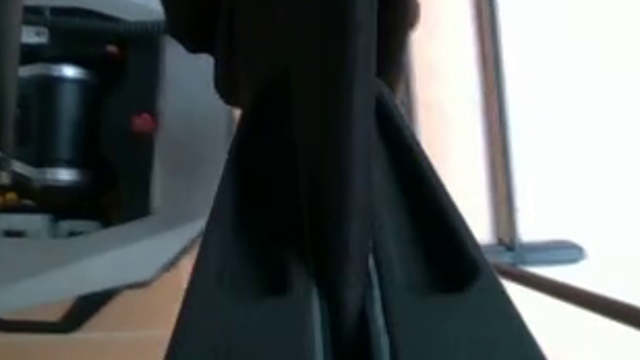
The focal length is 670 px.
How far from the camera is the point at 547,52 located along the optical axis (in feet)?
3.98

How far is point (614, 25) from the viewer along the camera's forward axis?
1.21 metres

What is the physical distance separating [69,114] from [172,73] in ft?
0.56

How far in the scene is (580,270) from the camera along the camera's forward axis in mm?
1227

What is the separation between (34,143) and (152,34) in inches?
9.55

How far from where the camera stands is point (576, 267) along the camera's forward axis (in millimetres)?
1227

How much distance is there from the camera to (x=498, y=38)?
3.995 ft

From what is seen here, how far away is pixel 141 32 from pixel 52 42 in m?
0.14

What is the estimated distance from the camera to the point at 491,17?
121.5 centimetres

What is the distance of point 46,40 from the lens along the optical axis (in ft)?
3.06

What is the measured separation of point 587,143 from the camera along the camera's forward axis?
121.6 cm

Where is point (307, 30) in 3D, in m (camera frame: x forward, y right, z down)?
(0.096, -0.002, -0.022)

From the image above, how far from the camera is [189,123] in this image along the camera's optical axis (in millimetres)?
935

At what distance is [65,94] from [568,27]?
2.854 feet

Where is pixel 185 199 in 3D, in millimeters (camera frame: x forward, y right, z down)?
(933, -193, 27)

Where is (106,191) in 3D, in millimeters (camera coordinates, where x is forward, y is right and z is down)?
(981, -322, 17)

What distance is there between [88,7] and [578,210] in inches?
35.04
